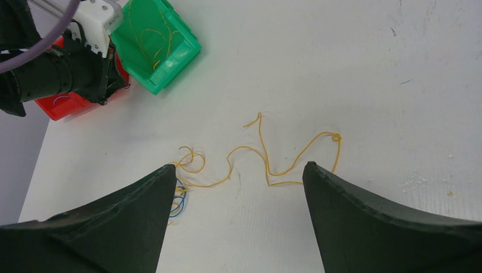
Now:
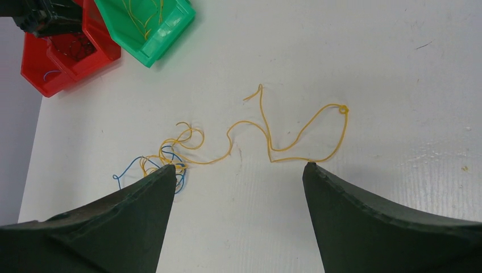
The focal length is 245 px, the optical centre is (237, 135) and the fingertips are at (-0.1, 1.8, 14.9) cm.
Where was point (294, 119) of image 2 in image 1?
[290, 145]
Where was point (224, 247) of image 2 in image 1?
[221, 272]
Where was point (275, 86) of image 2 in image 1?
[273, 115]
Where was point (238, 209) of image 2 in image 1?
[236, 232]
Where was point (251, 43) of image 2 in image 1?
[251, 75]
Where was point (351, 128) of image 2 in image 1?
[344, 154]
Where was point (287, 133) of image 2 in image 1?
[284, 159]
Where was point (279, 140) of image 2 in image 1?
[276, 165]
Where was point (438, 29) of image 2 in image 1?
[418, 67]
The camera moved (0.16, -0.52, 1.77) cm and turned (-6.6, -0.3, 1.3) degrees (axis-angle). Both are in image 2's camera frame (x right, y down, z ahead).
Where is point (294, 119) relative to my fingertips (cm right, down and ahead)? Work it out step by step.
In image 1: (290, 145)
Lens distortion: small
Corrected for the turn = (290, 145) rotated by (6.6, 0.3, -1.3) degrees = (291, 116)
Shift in x = 291 - 294 = -3 px, too small to triangulate
Estimated depth ≈ 29.8 cm
Right of the camera = (x - centre x) · depth / focal length = (294 - 237) · 29.8 / 245 = 6.9 cm
Down from the camera = (y - centre y) · depth / focal length = (119 - 135) · 29.8 / 245 = -1.9 cm
Offset = (right, down, depth) - fingertips = (6.9, -1.9, 29.8) - (-0.1, 1.8, 14.9) = (7.0, -3.7, 14.9) cm
Between the fingers? no
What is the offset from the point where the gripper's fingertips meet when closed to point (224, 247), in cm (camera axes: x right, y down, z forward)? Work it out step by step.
In image 1: (221, 272)
Lens distortion: small, but the point shifts too little to triangulate reliably
Estimated depth ≈ 31.4 cm
Right of the camera ≈ -1.7 cm
Down from the camera ≈ 14.6 cm
Offset = (right, down, depth) - fingertips = (-1.7, 14.6, 31.4) - (-0.1, 1.8, 14.9) = (-1.6, 12.8, 16.5) cm
Between the fingers? no
